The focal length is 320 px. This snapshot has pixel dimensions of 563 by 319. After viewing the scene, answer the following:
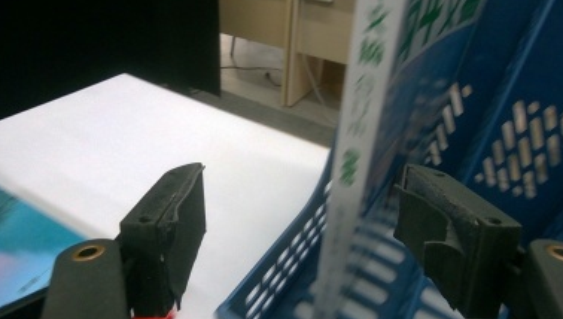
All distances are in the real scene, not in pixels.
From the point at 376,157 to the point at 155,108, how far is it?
1.400ft

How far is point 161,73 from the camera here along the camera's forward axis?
5.265 feet

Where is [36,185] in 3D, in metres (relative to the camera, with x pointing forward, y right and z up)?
(0.356, -0.278, -0.029)

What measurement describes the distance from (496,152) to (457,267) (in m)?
0.27

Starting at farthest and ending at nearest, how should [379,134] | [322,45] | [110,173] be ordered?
[322,45] > [110,173] > [379,134]

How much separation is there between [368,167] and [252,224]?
0.632ft

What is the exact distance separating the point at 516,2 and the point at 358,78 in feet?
0.61

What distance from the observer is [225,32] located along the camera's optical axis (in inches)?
70.90

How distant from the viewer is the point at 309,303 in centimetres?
26.0

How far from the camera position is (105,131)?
44.6 cm

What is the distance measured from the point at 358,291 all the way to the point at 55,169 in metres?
0.37

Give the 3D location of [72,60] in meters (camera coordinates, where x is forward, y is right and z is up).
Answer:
(1.214, -0.803, 0.381)

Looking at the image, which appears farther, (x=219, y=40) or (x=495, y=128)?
(x=219, y=40)

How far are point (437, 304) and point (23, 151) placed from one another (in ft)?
1.63

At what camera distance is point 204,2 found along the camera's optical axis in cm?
133.6

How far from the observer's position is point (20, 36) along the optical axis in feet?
3.41

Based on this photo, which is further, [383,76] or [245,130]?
[245,130]

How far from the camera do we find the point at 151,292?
70mm

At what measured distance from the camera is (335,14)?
146.4cm

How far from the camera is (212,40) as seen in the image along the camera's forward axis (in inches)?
56.32

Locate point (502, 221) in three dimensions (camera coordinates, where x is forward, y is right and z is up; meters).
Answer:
(0.067, 0.045, -0.013)

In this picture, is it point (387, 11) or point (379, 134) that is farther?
point (379, 134)

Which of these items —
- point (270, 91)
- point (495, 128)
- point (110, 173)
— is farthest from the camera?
point (270, 91)
